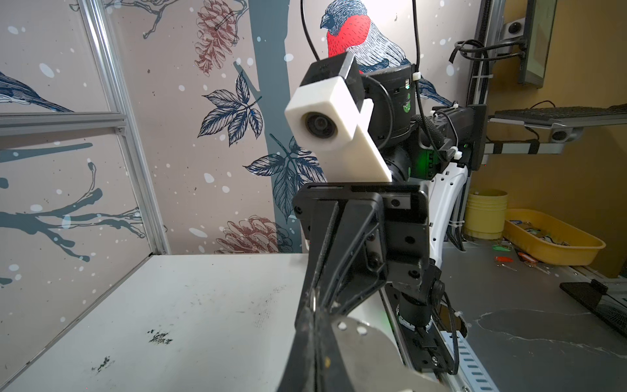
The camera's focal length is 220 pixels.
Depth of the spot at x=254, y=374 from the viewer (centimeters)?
39.3 cm.
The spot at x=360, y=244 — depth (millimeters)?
133 mm.
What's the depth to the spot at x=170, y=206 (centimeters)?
75.3 cm.
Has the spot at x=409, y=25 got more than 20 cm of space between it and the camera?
Yep.
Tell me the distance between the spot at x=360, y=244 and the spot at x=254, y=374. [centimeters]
40.0 cm.
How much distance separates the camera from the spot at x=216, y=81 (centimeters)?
61.2 cm.
